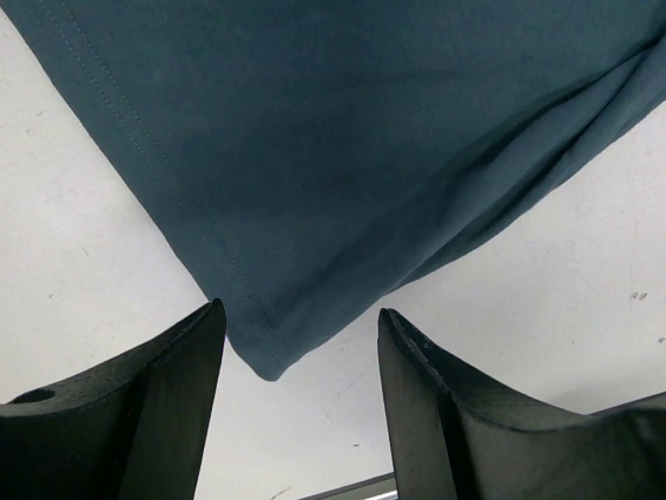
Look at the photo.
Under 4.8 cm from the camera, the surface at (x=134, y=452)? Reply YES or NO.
NO
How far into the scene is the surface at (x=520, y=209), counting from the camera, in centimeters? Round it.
I'd estimate 21 cm.
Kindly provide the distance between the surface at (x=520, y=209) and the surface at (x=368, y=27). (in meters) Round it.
My estimate is 0.10 m.
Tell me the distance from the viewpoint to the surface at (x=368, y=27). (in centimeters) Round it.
Looks like 17 cm.
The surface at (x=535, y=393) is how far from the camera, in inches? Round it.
11 in, roughly.
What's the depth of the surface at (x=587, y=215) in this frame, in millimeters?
Somewhere near 225 mm.
